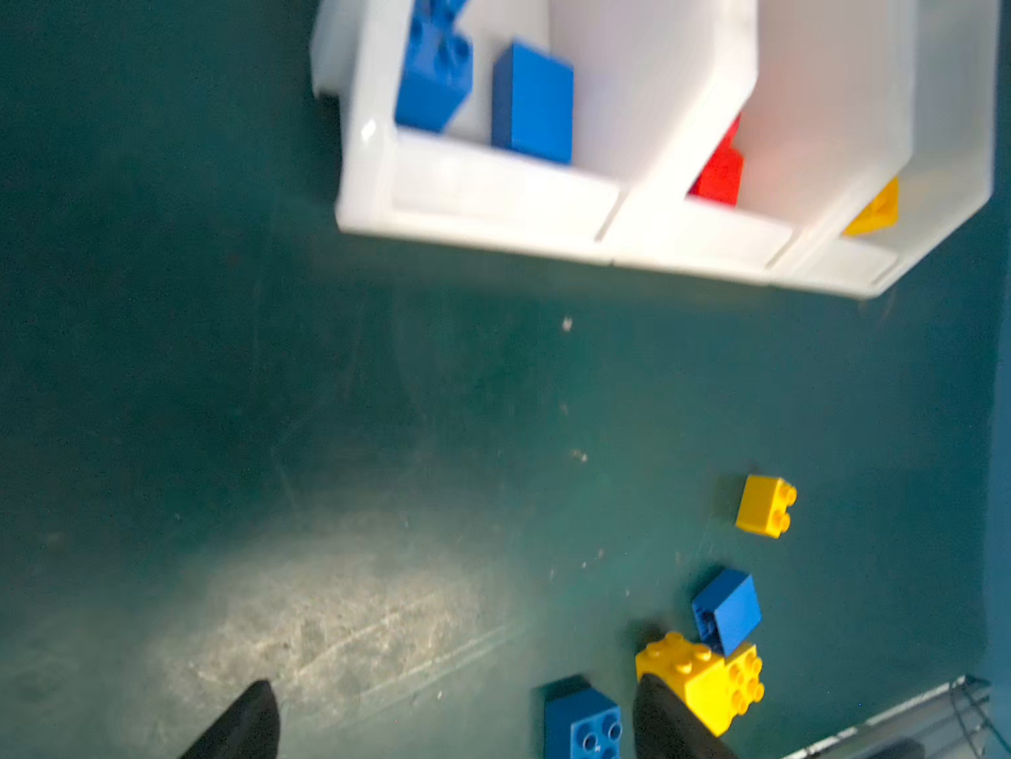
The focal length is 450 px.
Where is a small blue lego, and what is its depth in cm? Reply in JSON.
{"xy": [725, 605], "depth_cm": 25.9}
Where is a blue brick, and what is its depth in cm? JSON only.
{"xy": [583, 716], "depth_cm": 21.2}
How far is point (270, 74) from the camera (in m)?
0.151
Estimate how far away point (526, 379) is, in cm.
20.6
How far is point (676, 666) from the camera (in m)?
0.233
